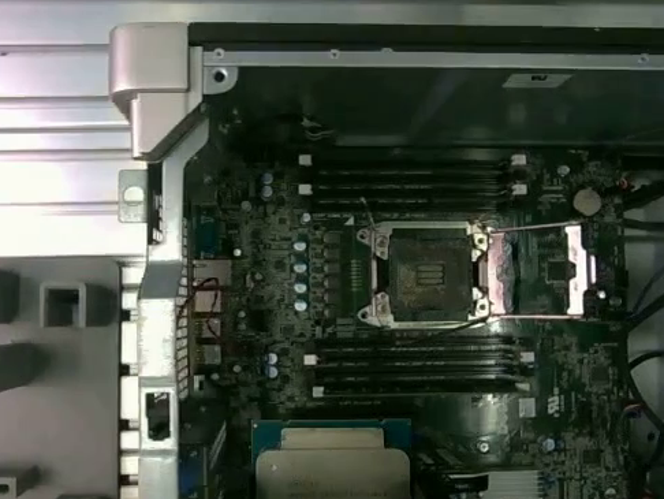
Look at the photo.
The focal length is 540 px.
Of the two, the open socket at (x=424, y=275) and the surface at (x=167, y=382), which one is farther back?
The open socket at (x=424, y=275)
Give me the depth of the motherboard at (x=261, y=320). No need to be exact. Say it as you would aloud.
Three hundred seventy-one millimetres
How far does the camera sit from the surface at (x=196, y=260)? No need to be exact. Say it as you would aloud.
Three hundred sixty-three millimetres
The surface at (x=238, y=52) and the surface at (x=547, y=136): which is further from the camera?
The surface at (x=547, y=136)
If I drew a straight line from the motherboard at (x=261, y=320) to the open socket at (x=424, y=275), how long would it be? No need to be exact. Say it as you would aloud.
One hundred eighteen millimetres
Tell me how far into the scene the surface at (x=256, y=198) sits, measured from the camera. No need to be exact. Say it as you would aloud.
Three hundred eighty-two millimetres
